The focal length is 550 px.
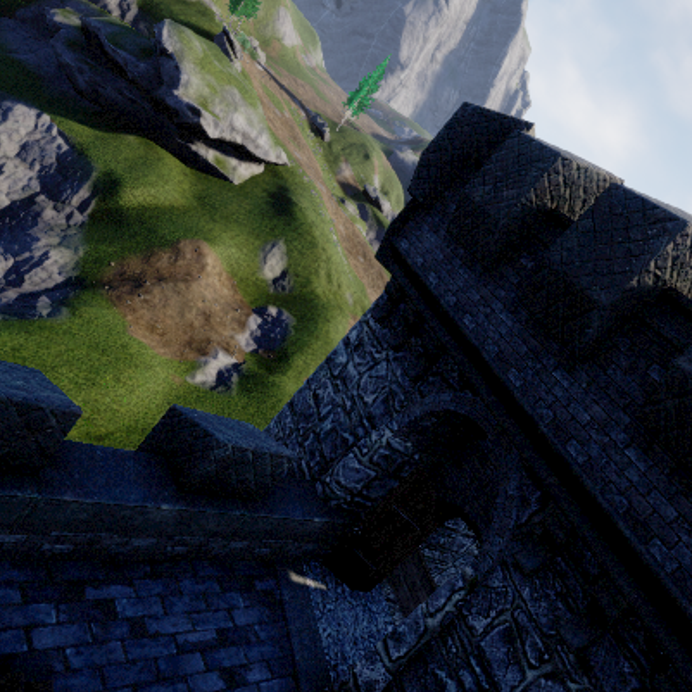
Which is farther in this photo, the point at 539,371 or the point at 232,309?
the point at 232,309

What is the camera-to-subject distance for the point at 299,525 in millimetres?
8740

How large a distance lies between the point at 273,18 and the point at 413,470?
8519cm

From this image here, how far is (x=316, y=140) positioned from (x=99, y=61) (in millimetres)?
29470

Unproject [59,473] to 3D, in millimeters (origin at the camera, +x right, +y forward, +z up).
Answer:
(-3102, 6476, -1451)

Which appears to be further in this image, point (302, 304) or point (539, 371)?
point (302, 304)

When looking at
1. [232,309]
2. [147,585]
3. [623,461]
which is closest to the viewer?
[623,461]

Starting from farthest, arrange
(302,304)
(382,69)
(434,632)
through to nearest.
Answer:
(382,69) → (302,304) → (434,632)

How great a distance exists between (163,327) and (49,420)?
30.3 m

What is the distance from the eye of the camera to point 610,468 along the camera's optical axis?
540cm

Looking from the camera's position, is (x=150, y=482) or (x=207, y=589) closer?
(x=150, y=482)

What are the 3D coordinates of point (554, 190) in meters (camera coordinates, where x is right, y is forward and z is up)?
(3.02, 7.96, 2.20)

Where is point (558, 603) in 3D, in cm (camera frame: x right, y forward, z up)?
(236, 556, -286)

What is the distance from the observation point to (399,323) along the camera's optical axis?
1048cm

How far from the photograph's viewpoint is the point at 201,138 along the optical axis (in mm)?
46087

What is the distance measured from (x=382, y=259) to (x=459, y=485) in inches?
186

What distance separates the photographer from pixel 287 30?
83577 mm

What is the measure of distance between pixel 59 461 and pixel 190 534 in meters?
1.91

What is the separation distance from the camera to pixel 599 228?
6.47 m

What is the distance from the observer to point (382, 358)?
10.4 metres

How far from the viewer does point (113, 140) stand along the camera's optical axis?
43.5 m

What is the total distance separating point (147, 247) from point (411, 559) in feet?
105

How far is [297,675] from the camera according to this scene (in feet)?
24.2
